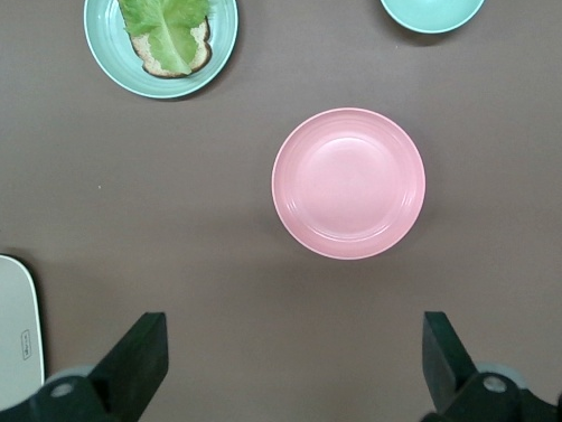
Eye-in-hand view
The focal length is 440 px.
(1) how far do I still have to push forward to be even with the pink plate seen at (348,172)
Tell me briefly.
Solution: 42.1cm or so.
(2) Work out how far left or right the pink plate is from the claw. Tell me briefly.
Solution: 4.3cm right to line up with the pink plate.
